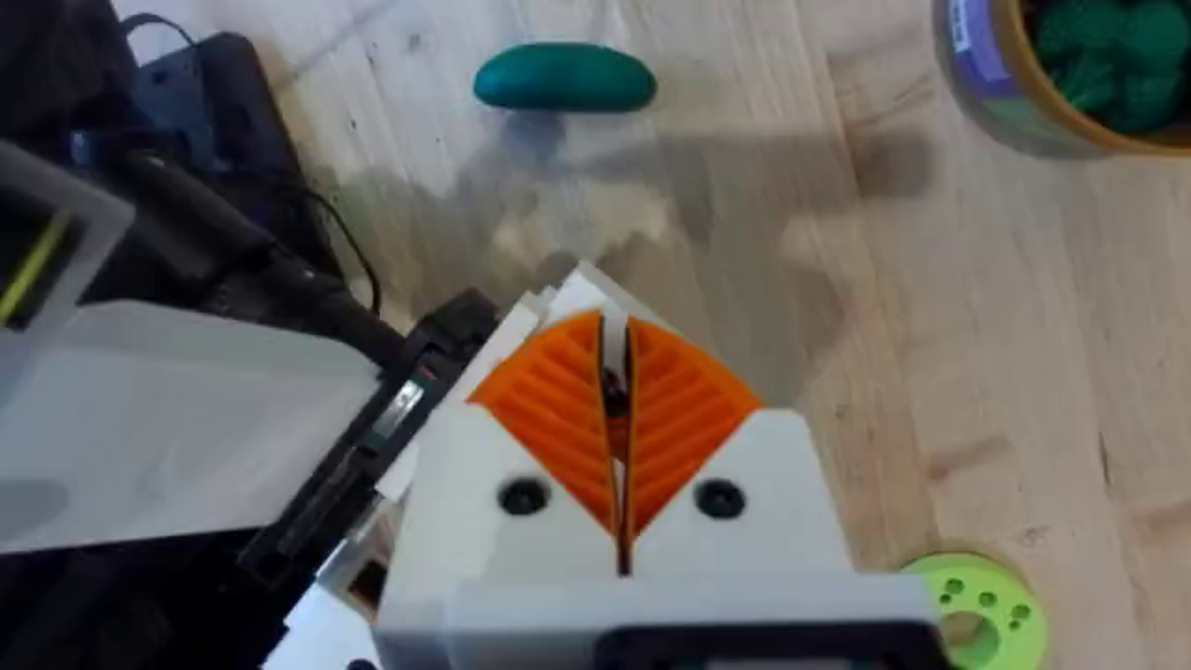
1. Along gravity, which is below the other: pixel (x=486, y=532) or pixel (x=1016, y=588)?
Pixel (x=1016, y=588)
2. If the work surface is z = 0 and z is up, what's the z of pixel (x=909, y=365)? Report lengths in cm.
About 0.0 centimetres
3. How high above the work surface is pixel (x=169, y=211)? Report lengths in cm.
About 18.4 centimetres
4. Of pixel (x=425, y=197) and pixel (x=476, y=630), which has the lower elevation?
Pixel (x=425, y=197)
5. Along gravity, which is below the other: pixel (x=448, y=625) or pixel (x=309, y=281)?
Pixel (x=309, y=281)
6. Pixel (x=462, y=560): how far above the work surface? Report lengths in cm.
About 30.1 centimetres
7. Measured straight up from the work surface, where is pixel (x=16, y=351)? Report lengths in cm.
About 27.9 centimetres
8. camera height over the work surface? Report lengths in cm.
About 37.5 centimetres
